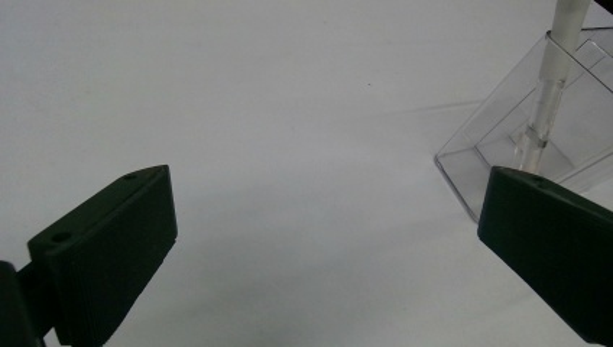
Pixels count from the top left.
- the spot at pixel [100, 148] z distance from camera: 7 in
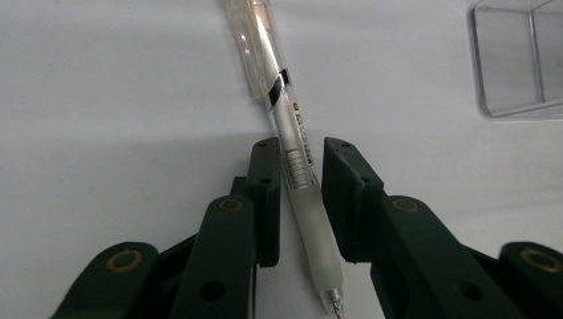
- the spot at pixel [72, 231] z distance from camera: 4 in
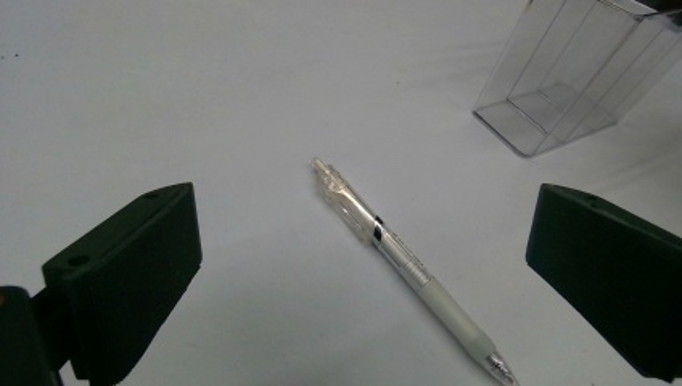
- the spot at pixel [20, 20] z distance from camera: 10 in
